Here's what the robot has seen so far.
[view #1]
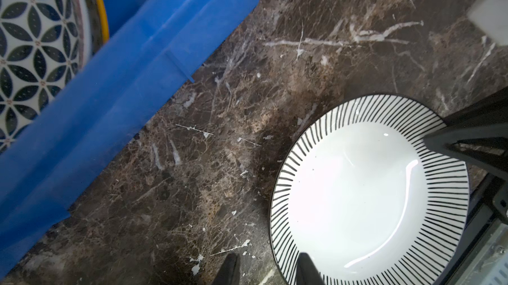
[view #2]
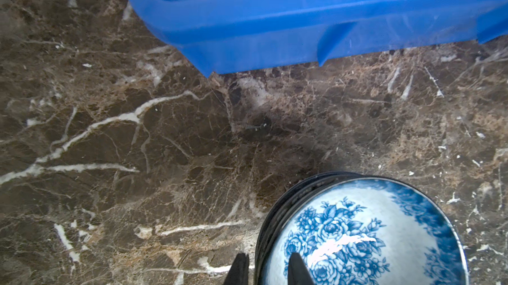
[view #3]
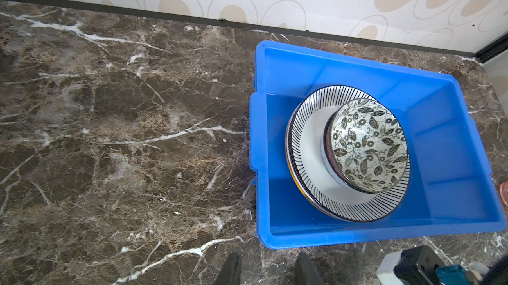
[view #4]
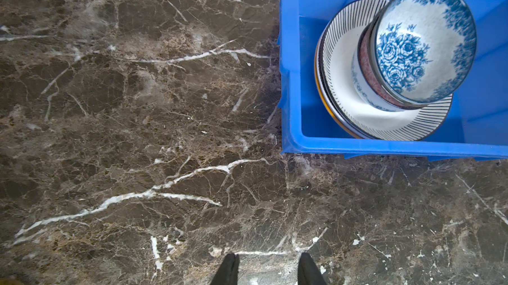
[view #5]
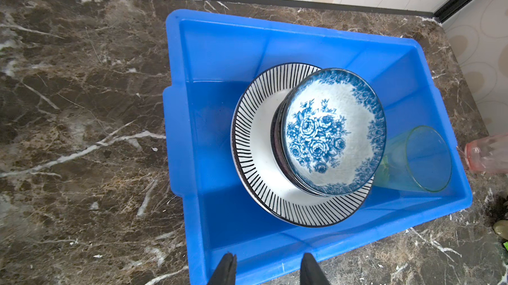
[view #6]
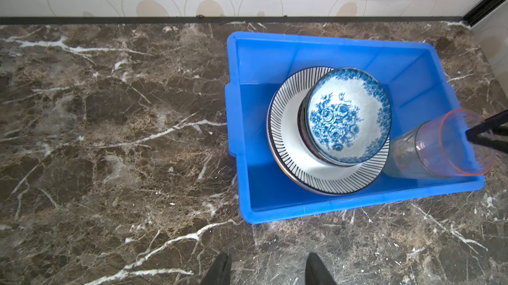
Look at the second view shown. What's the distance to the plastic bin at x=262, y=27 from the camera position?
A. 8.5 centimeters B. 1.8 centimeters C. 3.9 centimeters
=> A. 8.5 centimeters
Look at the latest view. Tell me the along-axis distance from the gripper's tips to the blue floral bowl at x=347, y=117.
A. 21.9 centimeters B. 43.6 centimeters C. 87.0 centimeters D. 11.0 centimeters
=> A. 21.9 centimeters
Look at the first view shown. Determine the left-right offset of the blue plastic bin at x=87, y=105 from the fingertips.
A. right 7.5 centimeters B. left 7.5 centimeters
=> B. left 7.5 centimeters
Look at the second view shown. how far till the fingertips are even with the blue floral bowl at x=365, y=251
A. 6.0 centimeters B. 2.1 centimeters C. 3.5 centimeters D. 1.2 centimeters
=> C. 3.5 centimeters
